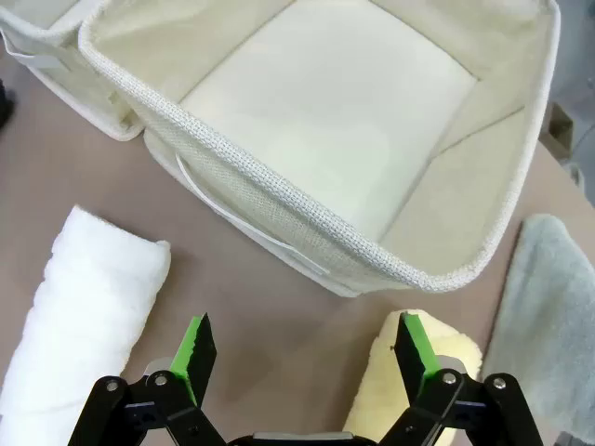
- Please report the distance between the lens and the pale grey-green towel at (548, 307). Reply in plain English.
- Measured from the camera, the pale grey-green towel at (548, 307) is 21.4 cm away.
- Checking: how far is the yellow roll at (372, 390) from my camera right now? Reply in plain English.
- The yellow roll at (372, 390) is at a depth of 20.2 cm.
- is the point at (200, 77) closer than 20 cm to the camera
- no
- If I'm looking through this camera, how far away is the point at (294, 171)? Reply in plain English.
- The z-distance from the camera to the point at (294, 171) is 26.4 cm.
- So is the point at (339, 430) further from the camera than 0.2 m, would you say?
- yes
